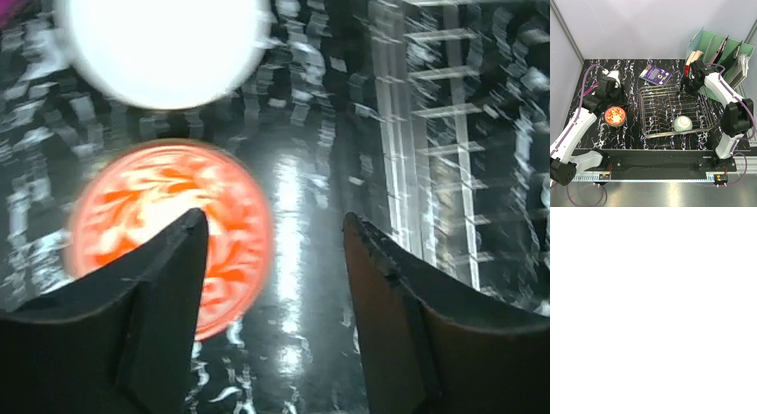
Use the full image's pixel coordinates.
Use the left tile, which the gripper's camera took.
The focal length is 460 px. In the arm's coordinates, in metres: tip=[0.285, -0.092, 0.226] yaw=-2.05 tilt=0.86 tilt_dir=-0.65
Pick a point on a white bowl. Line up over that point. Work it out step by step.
White bowl: pixel (165, 11)
Spot straight below the gripper: (237, 183)
Error right in the picture ≈ -0.045 m
Error up in the picture ≈ 0.103 m
Picture right, in the arm's axes = (cos(yaw), sin(yaw)) = (cos(-2.05), sin(-2.05)) = (-0.461, -0.887)
Picture up, in the arm's axes = (-sin(yaw), cos(yaw)) = (0.887, -0.461)
Move = error right · picture right + error up · picture up = -0.045 · (-0.461, -0.887) + 0.103 · (0.887, -0.461) = (0.112, -0.008) m
New position = tip + move = (0.285, -0.092) + (0.112, -0.008) = (0.397, -0.100) m
Distance to move = √(0.112² + (-0.008)²) = 0.112 m
Lined up to begin with (within 0.02 m)? 0.112 ≥ 0.02, so no
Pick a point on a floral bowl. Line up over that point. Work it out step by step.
Floral bowl: pixel (141, 226)
Spot straight below the gripper: (237, 183)
Error right in the picture ≈ -0.060 m
Error up in the picture ≈ -0.030 m
Picture right, in the arm's axes = (cos(yaw), sin(yaw)) = (cos(-2.05), sin(-2.05)) = (-0.461, -0.887)
Picture up, in the arm's axes = (-sin(yaw), cos(yaw)) = (0.887, -0.461)
Move = error right · picture right + error up · picture up = -0.060 · (-0.461, -0.887) + (-0.030) · (0.887, -0.461) = (0.001, 0.067) m
New position = tip + move = (0.285, -0.092) + (0.001, 0.067) = (0.286, -0.025) m
Distance to move = √(0.001² + 0.067²) = 0.067 m
Lined up to begin with (within 0.02 m)? 0.067 ≥ 0.02, so no
